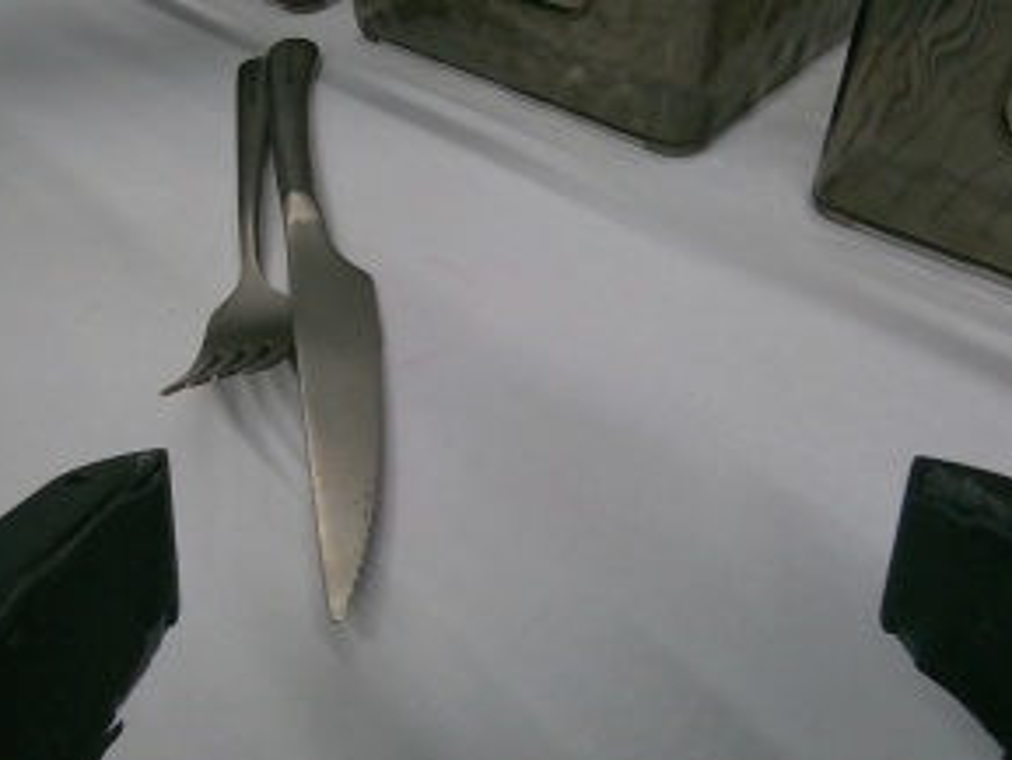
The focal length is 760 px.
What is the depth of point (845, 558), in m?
0.13
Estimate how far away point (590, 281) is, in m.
0.18
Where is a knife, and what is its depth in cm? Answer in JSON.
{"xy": [334, 309], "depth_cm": 18.5}
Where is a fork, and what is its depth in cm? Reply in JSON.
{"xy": [246, 334], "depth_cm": 18.5}
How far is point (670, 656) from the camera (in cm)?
12.5
